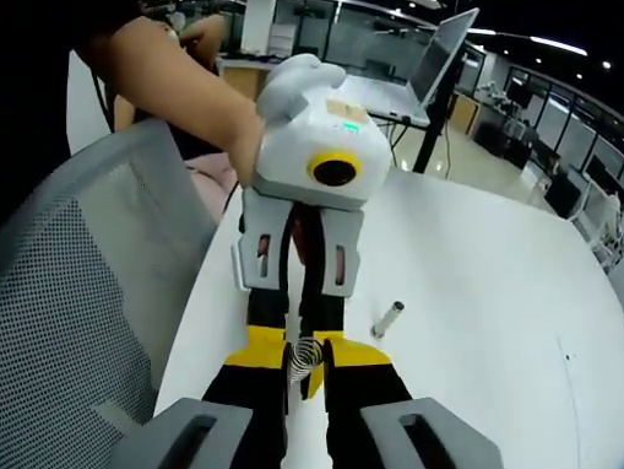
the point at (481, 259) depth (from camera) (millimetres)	390
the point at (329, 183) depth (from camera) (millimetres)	141
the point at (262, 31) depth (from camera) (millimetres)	3953
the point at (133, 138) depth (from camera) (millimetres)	203
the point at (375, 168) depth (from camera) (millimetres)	131
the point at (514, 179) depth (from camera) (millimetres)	3168
